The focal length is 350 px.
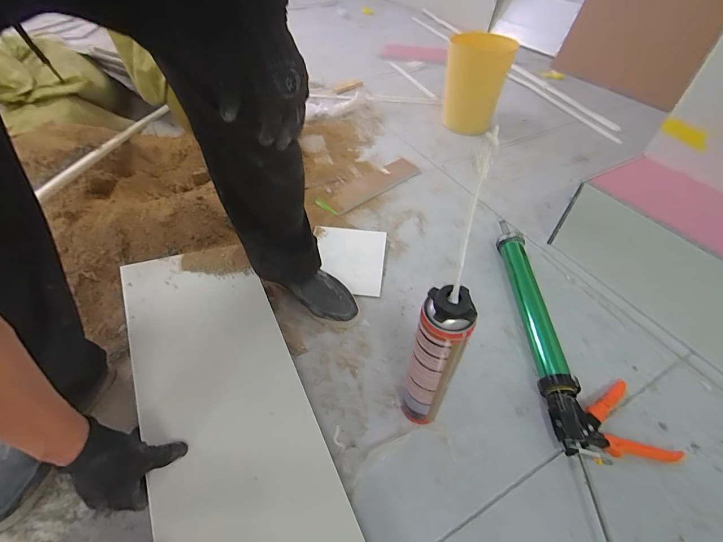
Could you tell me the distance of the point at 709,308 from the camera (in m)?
0.57

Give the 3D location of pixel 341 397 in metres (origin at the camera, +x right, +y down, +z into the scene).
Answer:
(-0.035, 0.223, 0.608)

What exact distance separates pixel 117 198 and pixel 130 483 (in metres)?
0.69

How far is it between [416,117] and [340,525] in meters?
1.22

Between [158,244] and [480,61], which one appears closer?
[158,244]

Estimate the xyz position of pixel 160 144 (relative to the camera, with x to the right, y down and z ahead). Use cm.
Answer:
(-58.2, -36.7, 100.3)

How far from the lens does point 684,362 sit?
594 millimetres

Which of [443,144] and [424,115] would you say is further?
[424,115]

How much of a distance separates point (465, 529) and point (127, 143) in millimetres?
1177

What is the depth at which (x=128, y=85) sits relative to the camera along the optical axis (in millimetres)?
1386

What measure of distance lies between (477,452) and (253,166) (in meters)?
0.55

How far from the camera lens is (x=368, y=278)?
2.574 ft

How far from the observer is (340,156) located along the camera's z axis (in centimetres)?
114.3

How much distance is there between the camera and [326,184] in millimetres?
1009

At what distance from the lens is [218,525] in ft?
1.38

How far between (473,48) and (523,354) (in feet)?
3.36

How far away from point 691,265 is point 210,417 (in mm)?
807

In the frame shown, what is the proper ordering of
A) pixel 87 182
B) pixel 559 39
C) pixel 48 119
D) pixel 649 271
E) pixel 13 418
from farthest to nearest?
pixel 559 39
pixel 48 119
pixel 87 182
pixel 649 271
pixel 13 418

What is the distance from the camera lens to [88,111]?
106.5 cm

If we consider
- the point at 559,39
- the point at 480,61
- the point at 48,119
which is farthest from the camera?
the point at 559,39

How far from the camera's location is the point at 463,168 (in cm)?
105.9

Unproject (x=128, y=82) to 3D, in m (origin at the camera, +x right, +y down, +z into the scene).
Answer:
(-0.928, -0.750, 1.378)
